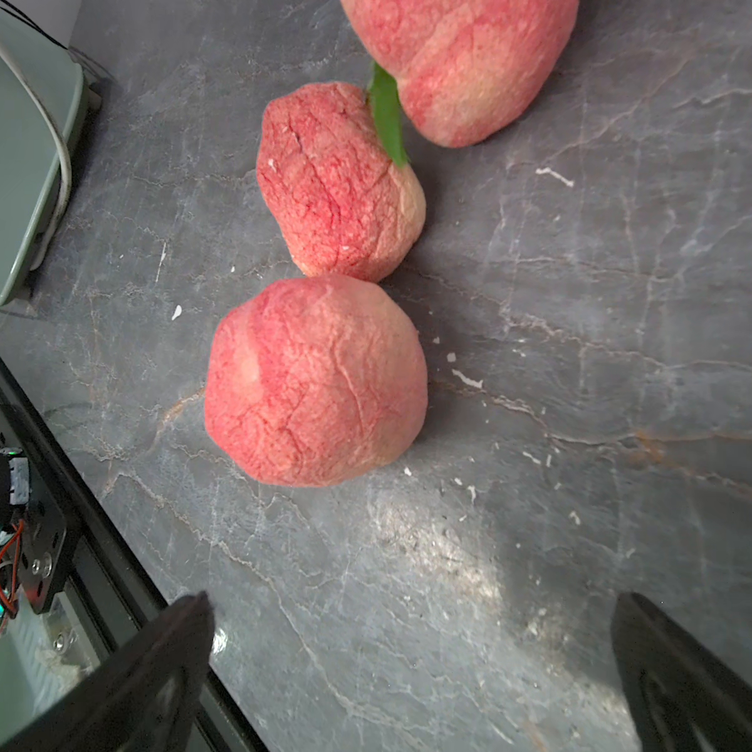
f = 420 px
Q1. In the image, to move the peach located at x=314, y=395 to the green leaf, is the direction down or up?
[A] up [B] down
A1. A

Q2. Is the peach narrow enough to fit between fingers with a 31 mm opening?
[A] Yes [B] No
A2. B

